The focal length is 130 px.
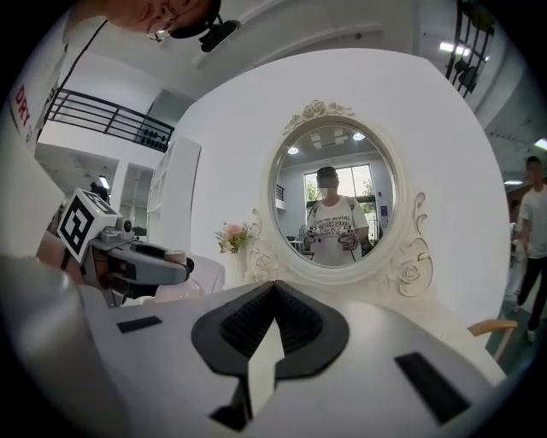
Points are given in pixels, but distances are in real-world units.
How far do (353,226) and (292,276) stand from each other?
27.7 centimetres

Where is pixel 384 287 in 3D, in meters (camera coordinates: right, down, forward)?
(0.325, 0.208, 0.290)

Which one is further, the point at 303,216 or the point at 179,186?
the point at 179,186

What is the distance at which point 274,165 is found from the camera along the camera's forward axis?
543 millimetres

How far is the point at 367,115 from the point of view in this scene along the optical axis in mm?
343

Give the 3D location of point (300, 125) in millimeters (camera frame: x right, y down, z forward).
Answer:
(109, -397, 482)

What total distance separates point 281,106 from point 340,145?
15.50 inches

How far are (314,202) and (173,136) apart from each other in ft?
11.476

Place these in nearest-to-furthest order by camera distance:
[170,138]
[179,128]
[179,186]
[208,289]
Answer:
1. [208,289]
2. [179,186]
3. [179,128]
4. [170,138]

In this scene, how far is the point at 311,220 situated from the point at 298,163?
24.4 centimetres

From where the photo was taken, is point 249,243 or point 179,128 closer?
point 249,243

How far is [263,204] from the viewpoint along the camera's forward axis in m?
0.534

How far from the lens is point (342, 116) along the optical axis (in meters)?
0.391

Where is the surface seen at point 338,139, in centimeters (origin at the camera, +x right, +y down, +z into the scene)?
(25.1, -30.6, 43.4)

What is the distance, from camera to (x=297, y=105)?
50.5cm

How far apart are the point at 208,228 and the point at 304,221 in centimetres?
63.7

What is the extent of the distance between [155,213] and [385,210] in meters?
1.882

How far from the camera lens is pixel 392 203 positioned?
0.316 meters

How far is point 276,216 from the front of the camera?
0.532 meters

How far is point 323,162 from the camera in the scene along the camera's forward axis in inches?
18.32

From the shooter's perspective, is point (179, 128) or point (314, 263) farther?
point (179, 128)

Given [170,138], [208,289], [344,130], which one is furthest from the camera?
[170,138]

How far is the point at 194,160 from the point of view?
1.016 metres
